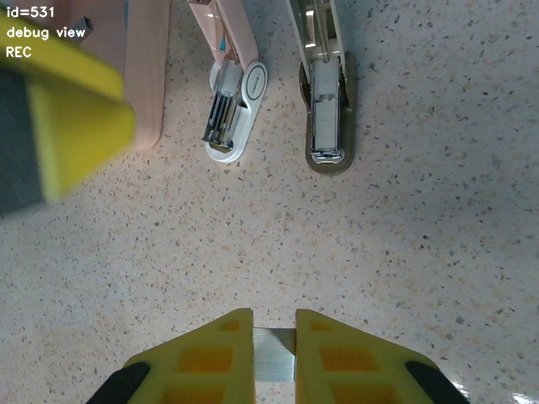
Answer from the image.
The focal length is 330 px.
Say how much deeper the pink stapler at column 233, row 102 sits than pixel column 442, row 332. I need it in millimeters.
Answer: around 36 mm
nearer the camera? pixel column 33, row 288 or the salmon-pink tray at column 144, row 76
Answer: the salmon-pink tray at column 144, row 76
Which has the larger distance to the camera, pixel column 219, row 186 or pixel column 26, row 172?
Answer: pixel column 219, row 186
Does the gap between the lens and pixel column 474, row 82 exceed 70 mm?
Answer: yep
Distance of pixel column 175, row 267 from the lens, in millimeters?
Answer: around 239 mm
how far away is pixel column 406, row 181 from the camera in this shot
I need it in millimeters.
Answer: around 177 mm
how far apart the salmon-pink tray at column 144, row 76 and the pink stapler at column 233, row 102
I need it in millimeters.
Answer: around 72 mm
